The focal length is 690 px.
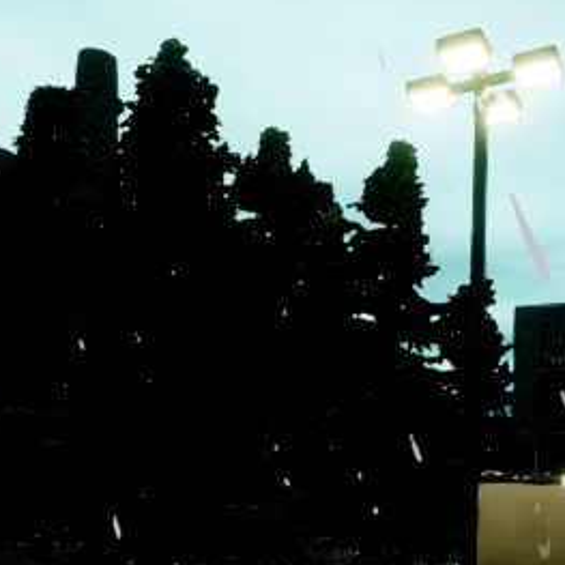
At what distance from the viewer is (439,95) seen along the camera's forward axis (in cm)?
1214

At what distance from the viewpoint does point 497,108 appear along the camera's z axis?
40.6 ft

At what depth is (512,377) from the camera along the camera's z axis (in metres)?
29.1

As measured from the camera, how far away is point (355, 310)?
21.9 meters

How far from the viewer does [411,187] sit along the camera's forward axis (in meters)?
23.7

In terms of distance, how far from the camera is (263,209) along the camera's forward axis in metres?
20.9

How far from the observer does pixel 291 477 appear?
18.4 metres

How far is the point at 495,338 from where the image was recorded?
30.1 meters

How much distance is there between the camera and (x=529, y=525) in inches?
431
